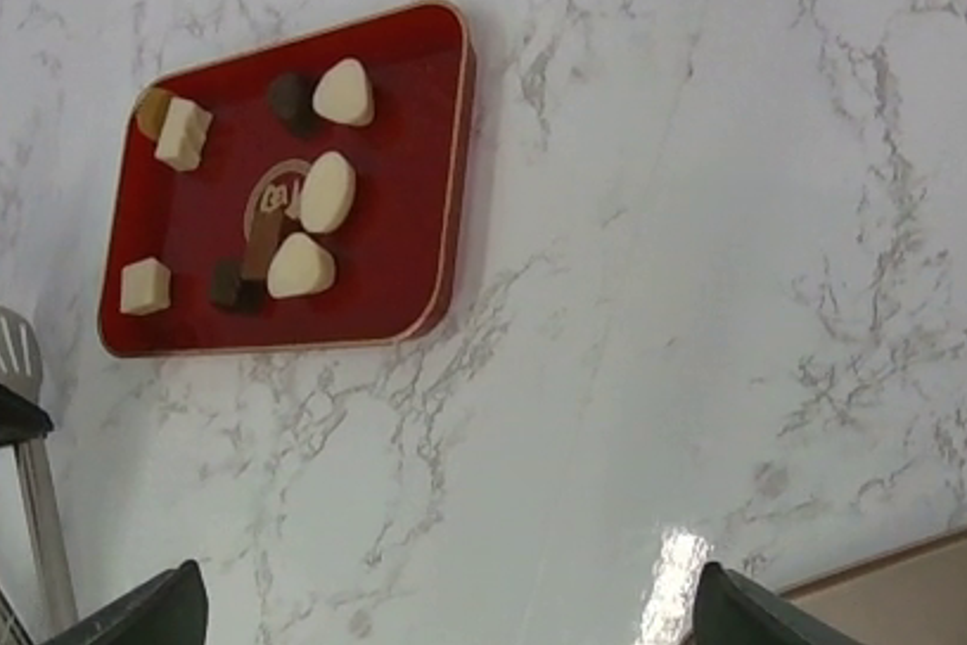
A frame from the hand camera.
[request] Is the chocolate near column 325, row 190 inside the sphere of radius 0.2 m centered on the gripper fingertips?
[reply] No.
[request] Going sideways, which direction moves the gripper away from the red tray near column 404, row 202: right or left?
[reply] Right.
